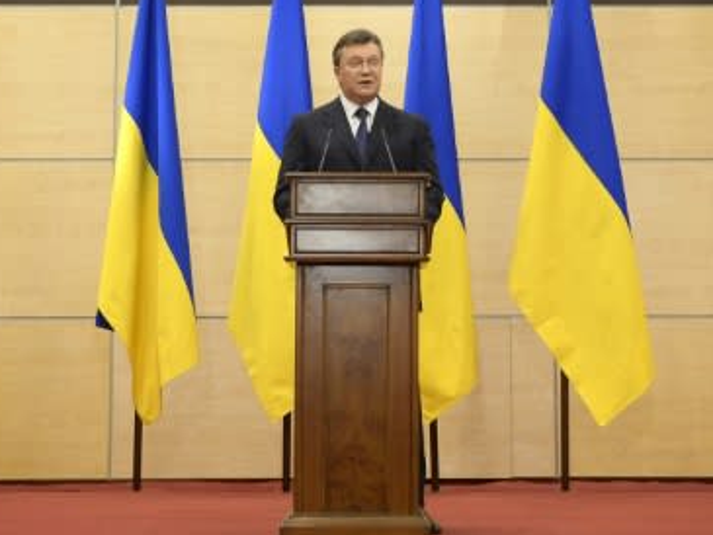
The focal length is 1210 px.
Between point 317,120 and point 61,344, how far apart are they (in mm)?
2151

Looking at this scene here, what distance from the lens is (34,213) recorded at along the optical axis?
17.3 feet

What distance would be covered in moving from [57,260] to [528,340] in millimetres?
2076

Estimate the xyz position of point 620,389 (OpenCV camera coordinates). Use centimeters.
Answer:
(100, 46, 460)

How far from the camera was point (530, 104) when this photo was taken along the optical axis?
5.31 m

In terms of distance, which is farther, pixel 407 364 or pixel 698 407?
pixel 698 407

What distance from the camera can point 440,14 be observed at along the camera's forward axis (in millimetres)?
4823

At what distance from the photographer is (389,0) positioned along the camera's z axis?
17.5 ft

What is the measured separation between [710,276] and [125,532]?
2980mm

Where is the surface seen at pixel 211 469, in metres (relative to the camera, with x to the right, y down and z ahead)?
(-0.62, 0.87, 5.22)

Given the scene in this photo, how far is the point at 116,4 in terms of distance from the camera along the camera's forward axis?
5339 mm

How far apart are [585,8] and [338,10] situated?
114cm

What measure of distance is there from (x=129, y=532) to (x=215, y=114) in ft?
8.03

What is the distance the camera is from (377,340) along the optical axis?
9.89ft

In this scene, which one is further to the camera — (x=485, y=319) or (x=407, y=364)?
(x=485, y=319)

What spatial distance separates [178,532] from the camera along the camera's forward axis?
3302 mm

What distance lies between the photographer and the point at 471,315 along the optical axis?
4.71 metres

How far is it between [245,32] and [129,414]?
1755mm

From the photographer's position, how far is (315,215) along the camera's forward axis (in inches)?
117

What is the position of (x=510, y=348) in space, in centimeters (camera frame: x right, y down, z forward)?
(67, 35, 523)
